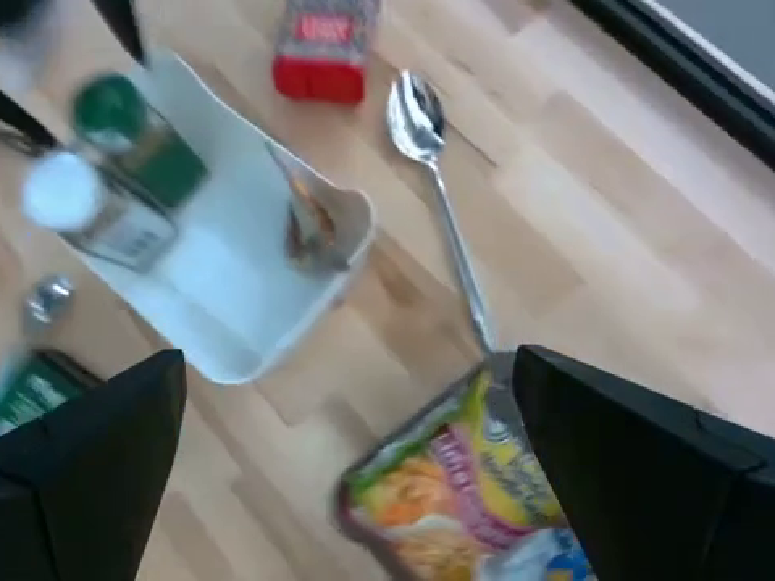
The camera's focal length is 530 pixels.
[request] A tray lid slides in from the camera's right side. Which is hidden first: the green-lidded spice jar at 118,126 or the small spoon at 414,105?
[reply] The small spoon.
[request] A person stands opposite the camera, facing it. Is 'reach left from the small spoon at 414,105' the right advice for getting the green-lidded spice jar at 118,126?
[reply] No.
